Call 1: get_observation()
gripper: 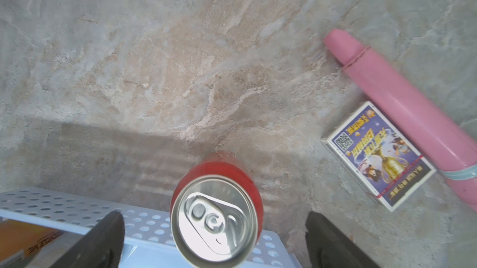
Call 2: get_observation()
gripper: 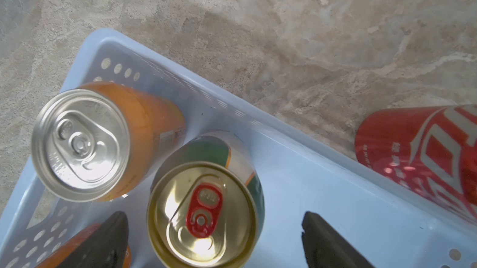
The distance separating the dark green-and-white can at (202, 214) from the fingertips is 0.8 centimeters.
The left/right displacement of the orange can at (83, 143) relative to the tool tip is 6.9 centimeters to the left.
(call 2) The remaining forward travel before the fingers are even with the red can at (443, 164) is 2.7 centimeters.
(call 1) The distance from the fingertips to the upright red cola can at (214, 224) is 3.8 centimeters.
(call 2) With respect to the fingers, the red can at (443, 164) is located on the right.
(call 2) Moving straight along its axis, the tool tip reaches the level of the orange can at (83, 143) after 2.4 centimeters.
